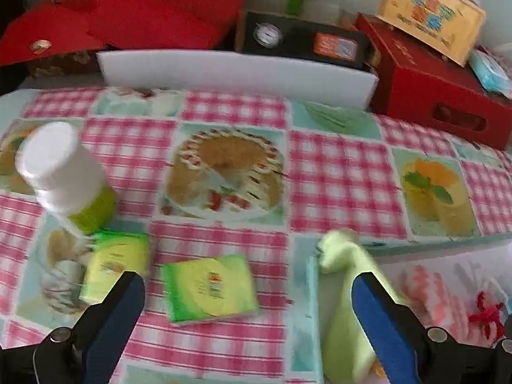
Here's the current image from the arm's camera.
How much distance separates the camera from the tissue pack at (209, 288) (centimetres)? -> About 20 cm.
